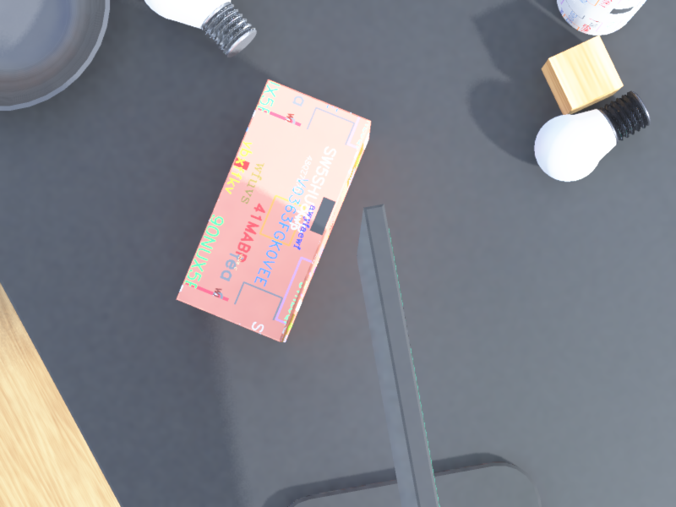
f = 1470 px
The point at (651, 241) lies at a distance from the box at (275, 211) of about 253 millimeters.
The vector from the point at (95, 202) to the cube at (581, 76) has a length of 322 millimeters.
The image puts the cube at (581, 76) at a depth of 925 millimeters.
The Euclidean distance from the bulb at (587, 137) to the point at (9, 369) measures 1050 millimeters.
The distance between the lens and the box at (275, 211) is 877 millimeters.
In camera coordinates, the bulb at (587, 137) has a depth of 918 millimeters.
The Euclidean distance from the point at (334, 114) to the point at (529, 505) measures 278 millimeters.
